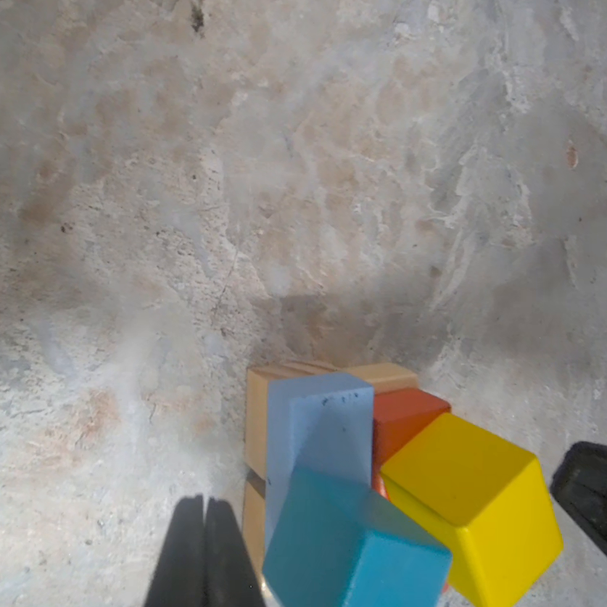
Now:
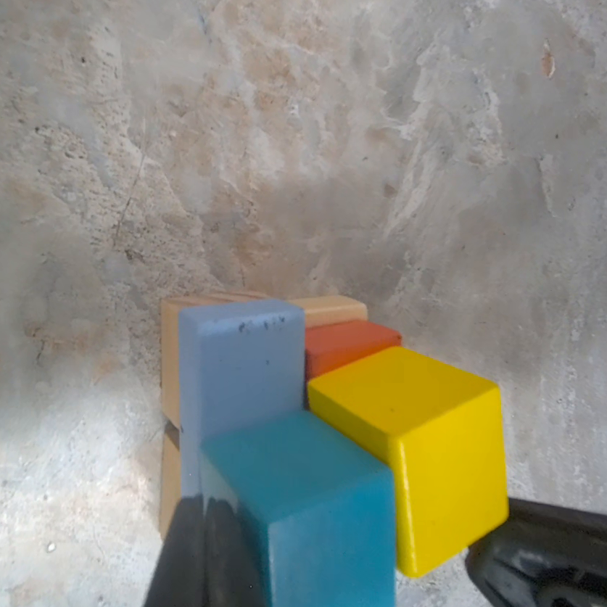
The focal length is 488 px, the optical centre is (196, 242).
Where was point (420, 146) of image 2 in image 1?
[461, 233]
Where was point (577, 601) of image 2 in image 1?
moved
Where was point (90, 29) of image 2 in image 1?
[200, 152]
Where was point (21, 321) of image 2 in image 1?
[139, 388]
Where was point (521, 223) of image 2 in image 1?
[548, 296]
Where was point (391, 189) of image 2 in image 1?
[436, 270]
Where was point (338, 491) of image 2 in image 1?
[410, 544]
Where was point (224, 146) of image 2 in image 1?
[300, 240]
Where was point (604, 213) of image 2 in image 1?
out of view
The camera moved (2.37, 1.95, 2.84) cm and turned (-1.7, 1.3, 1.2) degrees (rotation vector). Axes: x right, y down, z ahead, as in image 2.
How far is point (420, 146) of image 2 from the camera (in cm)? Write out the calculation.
In image 1: (461, 233)
Lens distortion: small, but non-square pixels can throw off triangulation
Depth ≈ 16.6 cm
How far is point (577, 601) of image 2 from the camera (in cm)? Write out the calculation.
In image 1: it moved, so can't triangulate
Depth ≈ 11.7 cm
